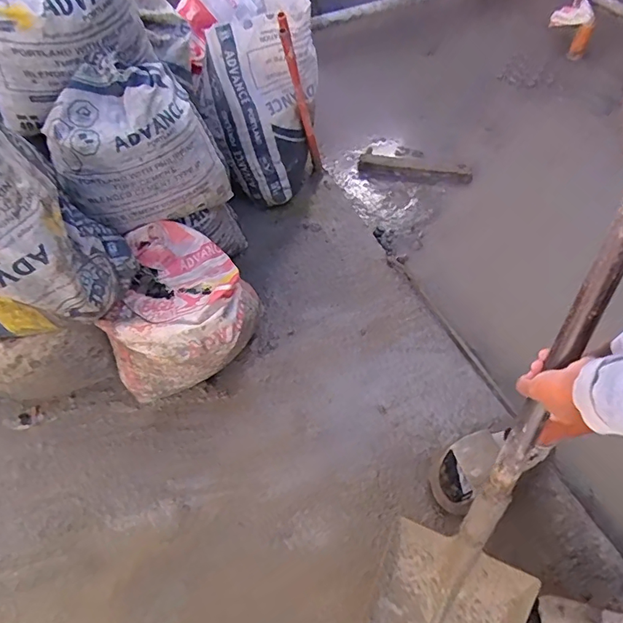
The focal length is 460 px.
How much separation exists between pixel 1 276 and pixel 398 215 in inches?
40.97

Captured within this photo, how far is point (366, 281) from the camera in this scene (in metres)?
1.240

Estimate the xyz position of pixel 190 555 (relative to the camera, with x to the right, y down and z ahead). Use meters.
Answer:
(-0.235, 0.474, 0.900)

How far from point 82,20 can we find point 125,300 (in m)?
0.512

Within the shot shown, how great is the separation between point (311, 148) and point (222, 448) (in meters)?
0.873

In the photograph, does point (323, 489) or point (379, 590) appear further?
point (323, 489)

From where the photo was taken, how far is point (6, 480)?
0.982 meters

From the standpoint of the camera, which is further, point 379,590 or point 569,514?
point 569,514

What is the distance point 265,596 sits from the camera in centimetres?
87.3

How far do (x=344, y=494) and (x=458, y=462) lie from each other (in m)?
0.239

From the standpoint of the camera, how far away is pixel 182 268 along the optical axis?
101.0 cm

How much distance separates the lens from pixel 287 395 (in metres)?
1.068

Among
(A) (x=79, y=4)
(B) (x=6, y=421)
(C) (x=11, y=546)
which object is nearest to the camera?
(A) (x=79, y=4)

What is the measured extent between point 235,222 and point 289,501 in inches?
27.82

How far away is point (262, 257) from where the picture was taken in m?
1.285

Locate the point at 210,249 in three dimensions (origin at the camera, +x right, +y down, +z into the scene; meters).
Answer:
(-0.227, -0.139, 1.038)

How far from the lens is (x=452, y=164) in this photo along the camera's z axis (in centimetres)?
151.5

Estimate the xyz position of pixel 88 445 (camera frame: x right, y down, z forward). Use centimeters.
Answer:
(-49.3, 29.7, 102.4)

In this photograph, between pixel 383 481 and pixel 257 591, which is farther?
pixel 383 481

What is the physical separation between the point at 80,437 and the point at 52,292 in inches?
15.63

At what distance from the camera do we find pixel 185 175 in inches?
37.75

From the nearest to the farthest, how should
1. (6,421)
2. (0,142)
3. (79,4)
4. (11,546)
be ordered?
1. (0,142)
2. (79,4)
3. (11,546)
4. (6,421)

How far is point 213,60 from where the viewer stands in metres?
1.066
